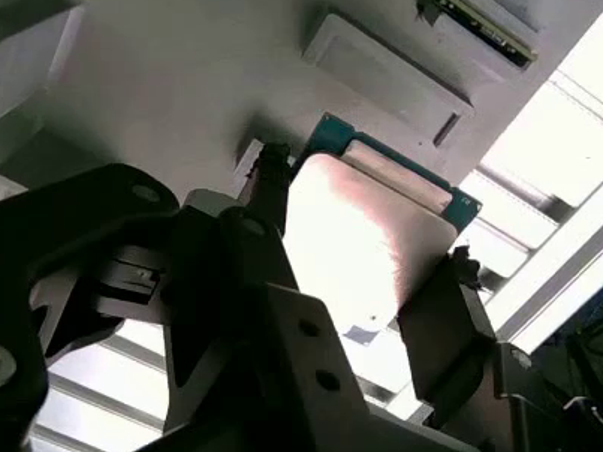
depth to the spot at (x=358, y=38):
188 mm
camera depth of the cpu at (x=358, y=255):
145 mm
depth to the grey plastic fixture at (x=180, y=54):
204 mm
the spot at (x=267, y=27) rearward offset from the spot at (x=319, y=145):
64 mm
